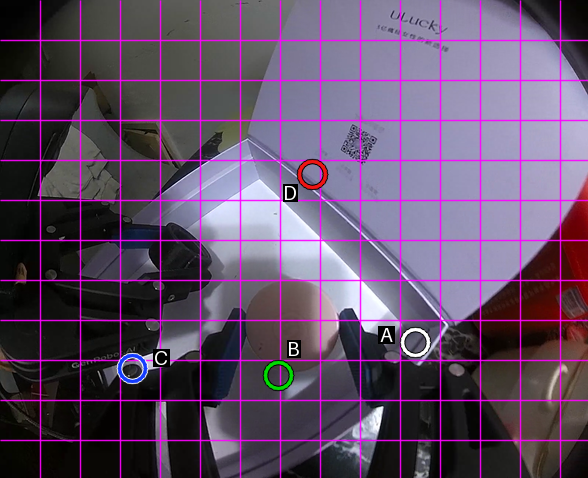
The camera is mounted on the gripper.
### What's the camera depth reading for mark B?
0.156 m

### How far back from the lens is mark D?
0.152 m

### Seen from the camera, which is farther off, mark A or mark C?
Mark A

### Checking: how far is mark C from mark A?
0.157 m

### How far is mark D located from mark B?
0.151 m

